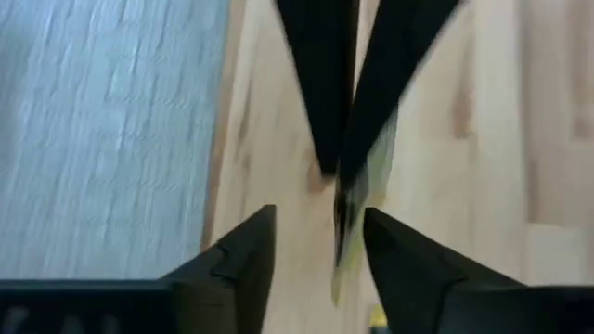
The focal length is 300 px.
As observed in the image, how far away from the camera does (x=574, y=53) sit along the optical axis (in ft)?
0.83

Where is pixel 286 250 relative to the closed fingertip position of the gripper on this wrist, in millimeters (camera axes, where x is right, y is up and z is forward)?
(-18, -33, 86)

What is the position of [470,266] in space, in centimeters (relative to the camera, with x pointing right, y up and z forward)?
(3.7, -2.1, 6.5)

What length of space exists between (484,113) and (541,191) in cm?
7.2

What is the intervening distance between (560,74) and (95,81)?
0.36 metres

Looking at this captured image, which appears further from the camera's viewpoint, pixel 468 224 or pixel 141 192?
pixel 468 224

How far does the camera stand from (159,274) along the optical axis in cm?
18.3

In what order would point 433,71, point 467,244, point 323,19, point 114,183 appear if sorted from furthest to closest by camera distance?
point 433,71
point 467,244
point 114,183
point 323,19

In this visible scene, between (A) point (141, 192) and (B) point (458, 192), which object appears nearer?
(A) point (141, 192)

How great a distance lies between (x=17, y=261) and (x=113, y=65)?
13.3 centimetres

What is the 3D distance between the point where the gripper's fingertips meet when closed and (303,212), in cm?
9.2

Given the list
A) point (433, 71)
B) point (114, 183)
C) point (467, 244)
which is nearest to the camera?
point (114, 183)

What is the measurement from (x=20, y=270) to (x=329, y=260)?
0.604ft

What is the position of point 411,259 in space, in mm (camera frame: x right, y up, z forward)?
(27, -21, 72)

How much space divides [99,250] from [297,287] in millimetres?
123

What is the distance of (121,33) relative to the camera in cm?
20.7

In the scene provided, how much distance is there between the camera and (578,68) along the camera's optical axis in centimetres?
25.2

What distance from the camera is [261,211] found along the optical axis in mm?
99

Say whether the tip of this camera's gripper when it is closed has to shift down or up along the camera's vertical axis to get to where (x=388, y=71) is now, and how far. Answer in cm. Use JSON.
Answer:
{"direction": "up", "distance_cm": 4.0}

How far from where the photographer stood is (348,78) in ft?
0.22

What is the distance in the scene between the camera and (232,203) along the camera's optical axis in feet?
0.64

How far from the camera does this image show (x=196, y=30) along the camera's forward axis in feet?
0.70

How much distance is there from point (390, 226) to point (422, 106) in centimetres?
16.8

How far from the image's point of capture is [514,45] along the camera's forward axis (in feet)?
0.81

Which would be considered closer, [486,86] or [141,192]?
[141,192]

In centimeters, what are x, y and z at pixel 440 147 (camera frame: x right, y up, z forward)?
(10.5, 1.6, 22.2)

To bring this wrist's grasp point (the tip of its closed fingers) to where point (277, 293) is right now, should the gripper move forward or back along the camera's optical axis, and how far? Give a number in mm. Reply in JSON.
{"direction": "forward", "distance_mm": 80}
